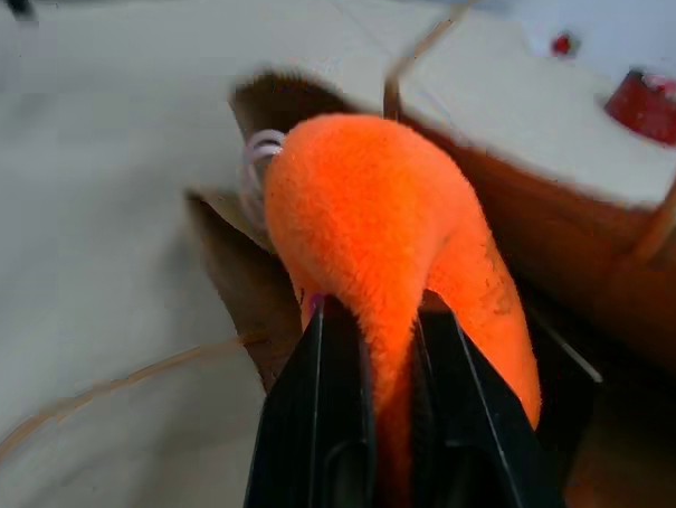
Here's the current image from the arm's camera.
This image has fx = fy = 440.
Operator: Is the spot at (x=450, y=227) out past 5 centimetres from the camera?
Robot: yes
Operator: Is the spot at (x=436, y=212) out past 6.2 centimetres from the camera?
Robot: yes
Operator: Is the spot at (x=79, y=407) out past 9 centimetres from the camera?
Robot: yes
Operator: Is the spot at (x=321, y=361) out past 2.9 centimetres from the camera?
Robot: yes
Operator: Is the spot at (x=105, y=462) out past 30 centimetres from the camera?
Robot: no
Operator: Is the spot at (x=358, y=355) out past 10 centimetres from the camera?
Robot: no
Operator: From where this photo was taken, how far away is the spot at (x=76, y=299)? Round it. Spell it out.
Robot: nineteen centimetres
